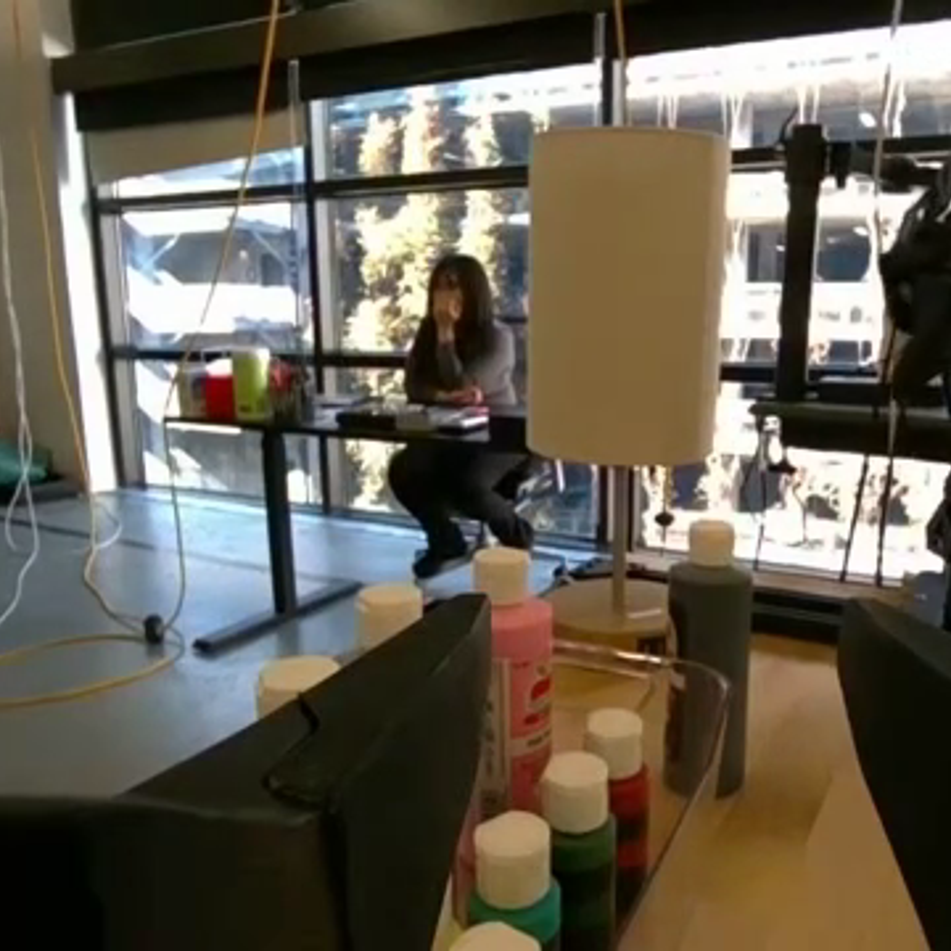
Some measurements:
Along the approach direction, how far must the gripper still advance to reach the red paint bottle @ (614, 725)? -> Looks like 22.6 cm.
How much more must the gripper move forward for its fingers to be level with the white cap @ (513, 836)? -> 14.6 cm forward.
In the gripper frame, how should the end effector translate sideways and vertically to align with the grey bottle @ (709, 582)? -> It's 5.9 cm right and 16.2 cm down in the gripper's frame.
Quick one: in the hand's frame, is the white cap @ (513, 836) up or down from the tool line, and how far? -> For the arm to point straight at the white cap @ (513, 836), its up/down shift in the gripper's frame is 16.6 cm down.
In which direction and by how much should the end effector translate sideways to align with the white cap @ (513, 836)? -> Looks like 3.6 cm left.
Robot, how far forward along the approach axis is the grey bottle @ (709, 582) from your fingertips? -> 34.1 cm in the pointing direction.
